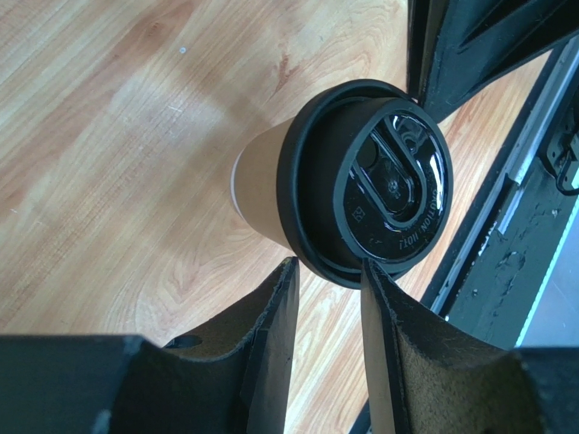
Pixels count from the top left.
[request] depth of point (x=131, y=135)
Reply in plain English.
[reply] 20.4 cm or so.
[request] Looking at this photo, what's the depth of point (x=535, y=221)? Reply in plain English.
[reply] 39.2 cm or so.
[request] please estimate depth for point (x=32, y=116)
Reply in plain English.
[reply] I'd say 18.5 cm.
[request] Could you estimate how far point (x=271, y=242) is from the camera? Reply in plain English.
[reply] Approximately 24.7 cm.
